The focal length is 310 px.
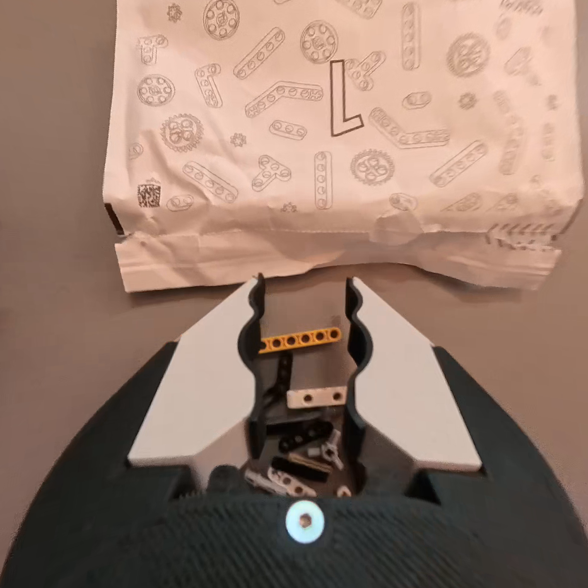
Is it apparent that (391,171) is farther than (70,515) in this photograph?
Yes

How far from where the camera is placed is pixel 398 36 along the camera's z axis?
157 mm

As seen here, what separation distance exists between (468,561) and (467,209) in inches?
5.75

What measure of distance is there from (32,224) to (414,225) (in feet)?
0.678

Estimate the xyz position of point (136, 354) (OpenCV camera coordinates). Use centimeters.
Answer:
(-8.7, 3.4, 17.6)

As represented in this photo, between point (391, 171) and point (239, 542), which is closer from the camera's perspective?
point (239, 542)

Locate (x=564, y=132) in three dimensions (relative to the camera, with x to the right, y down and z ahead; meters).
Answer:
(0.135, -0.080, 0.153)

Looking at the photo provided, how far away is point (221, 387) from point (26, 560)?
4.2cm

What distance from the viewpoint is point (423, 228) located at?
0.151 metres

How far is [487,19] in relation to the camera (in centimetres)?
15.3

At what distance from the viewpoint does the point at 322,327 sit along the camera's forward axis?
0.584 ft

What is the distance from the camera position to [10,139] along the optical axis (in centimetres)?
18.7

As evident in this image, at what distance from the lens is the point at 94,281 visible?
18.0 centimetres

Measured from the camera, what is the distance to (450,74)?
154 millimetres

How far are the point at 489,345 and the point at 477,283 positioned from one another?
3.8 cm

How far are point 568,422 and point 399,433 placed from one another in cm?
18.0

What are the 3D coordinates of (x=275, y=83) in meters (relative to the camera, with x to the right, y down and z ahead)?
(-0.009, -0.104, 0.160)

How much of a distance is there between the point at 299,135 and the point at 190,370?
4.96 inches

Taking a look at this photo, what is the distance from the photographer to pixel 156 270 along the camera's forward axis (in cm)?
16.7

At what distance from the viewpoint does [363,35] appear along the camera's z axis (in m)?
0.158
